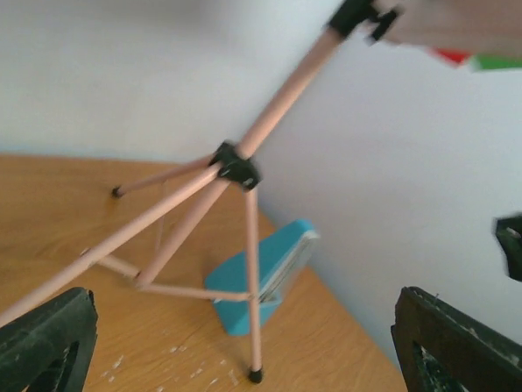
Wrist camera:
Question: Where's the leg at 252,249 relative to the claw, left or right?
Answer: right

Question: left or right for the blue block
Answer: right

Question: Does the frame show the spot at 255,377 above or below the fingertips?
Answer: below

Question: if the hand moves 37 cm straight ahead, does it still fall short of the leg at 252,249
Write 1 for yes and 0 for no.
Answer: 0

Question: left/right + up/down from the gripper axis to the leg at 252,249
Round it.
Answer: right by 1 cm; down by 17 cm

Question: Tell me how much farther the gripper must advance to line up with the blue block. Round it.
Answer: 35 cm

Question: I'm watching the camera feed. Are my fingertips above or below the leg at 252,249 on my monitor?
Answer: below

